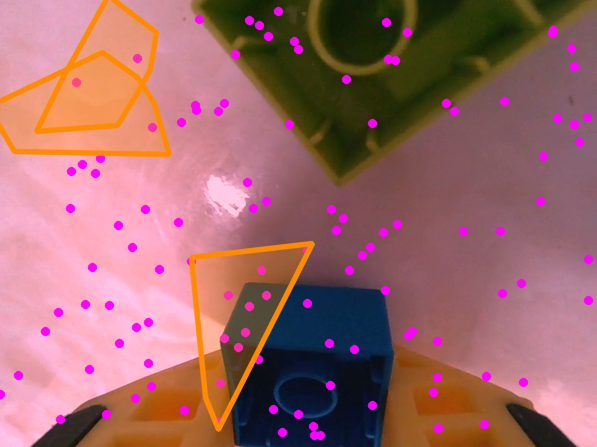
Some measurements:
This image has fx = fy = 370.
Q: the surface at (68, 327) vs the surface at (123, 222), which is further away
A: surface at (68, 327)
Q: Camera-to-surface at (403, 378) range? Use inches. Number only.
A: 2.9
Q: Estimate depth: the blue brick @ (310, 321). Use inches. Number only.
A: 2.9
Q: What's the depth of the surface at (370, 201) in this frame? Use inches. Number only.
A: 3.0
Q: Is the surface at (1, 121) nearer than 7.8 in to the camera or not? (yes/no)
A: Yes
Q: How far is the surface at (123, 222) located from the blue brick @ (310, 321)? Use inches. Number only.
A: 2.1
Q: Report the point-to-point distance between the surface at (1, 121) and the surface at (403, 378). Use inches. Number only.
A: 4.3
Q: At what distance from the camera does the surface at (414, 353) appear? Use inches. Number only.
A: 3.3
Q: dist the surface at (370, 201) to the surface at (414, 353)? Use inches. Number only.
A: 1.5
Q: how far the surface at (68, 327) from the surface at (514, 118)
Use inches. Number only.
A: 5.2
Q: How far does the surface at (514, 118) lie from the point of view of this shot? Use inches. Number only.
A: 2.6
